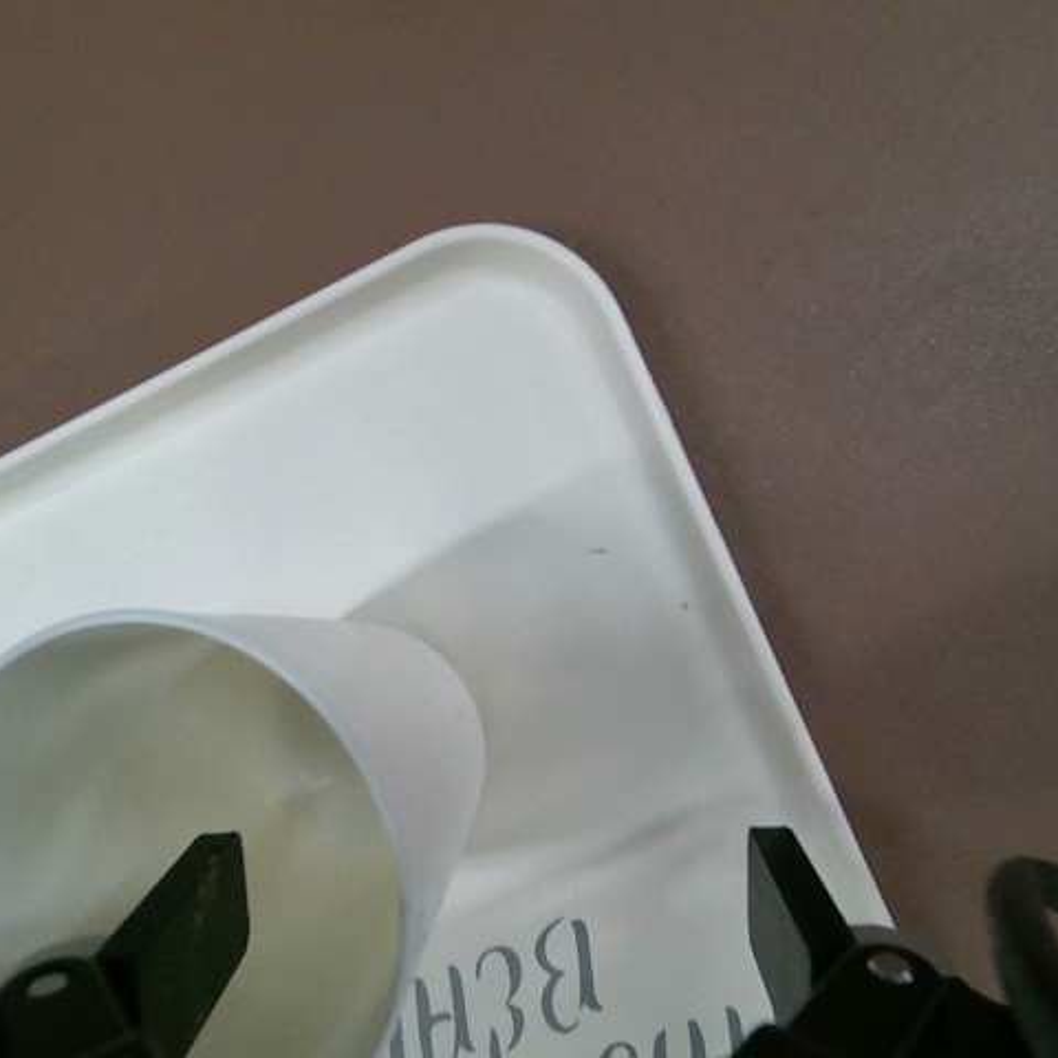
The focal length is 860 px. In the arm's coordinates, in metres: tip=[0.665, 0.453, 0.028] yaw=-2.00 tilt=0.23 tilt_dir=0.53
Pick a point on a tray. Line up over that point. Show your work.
Tray: pixel (437, 452)
Going straight down, the gripper lands at: (496, 843)
Error right in the picture ≈ -0.018 m
Error up in the picture ≈ 0.078 m
Picture right, in the arm's axes = (cos(yaw), sin(yaw)) = (cos(-2.00), sin(-2.00)) = (-0.416, -0.909)
Picture up, in the arm's axes = (-sin(yaw), cos(yaw)) = (0.909, -0.416)
Move = error right × picture right + error up × picture up = -0.018 × (-0.416, -0.909) + 0.078 × (0.909, -0.416) = (0.078, -0.016) m
Target = tip + move = (0.665, 0.453) + (0.078, -0.016) = (0.743, 0.437) m
Length of the move = √(0.078² + (-0.016)²) = 0.080 m
Lined up before the move (within 0.02 m)? 0.080 ≥ 0.02, so no
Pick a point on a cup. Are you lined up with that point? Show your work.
Cup: pixel (128, 732)
Going straight down, the gripper lands at: (496, 843)
Error right in the picture ≈ -0.063 m
Error up in the picture ≈ 0.024 m
Picture right, in the arm's axes = (cos(yaw), sin(yaw)) = (cos(-2.00), sin(-2.00)) = (-0.416, -0.909)
Picture up, in the arm's axes = (-sin(yaw), cos(yaw)) = (0.909, -0.416)
Move = error right × picture right + error up × picture up = -0.063 × (-0.416, -0.909) + 0.024 × (0.909, -0.416) = (0.048, 0.047) m
Target = tip + move = (0.665, 0.453) + (0.048, 0.047) = (0.713, 0.500) m
Length of the move = √(0.048² + 0.047²) = 0.067 m
Lined up (within 0.02 m)? 0.067 ≥ 0.02, so no
